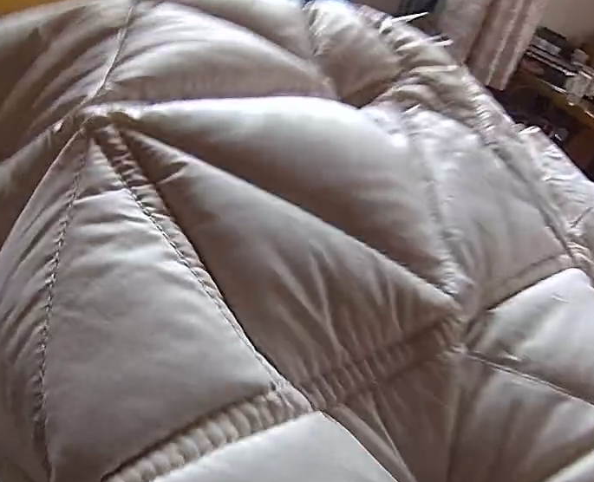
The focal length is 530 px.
Say which is more distant from the camera: the spot at pixel column 353, row 213 or the spot at pixel column 274, row 455. Reply in plain English.
=> The spot at pixel column 353, row 213, by depth.
Tell me the distance from the viewpoint to the spot at pixel column 34, row 338. Reply in plain English.
=> Somewhere near 8.6 centimeters.
closer to camera: the spot at pixel column 398, row 181 or the spot at pixel column 181, row 360? Reply in plain English.
=> Going with the spot at pixel column 181, row 360.
